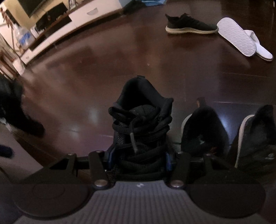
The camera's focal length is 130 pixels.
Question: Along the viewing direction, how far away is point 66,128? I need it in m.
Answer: I'd say 0.469 metres.

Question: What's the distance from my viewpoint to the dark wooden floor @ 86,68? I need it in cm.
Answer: It's about 62.8 centimetres away.

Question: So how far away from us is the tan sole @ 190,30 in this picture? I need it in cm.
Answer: 48.8 centimetres.

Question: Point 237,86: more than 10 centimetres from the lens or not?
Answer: yes

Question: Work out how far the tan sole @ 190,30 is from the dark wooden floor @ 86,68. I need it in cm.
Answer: The distance is about 55.9 centimetres.

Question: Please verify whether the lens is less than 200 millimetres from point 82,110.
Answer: no

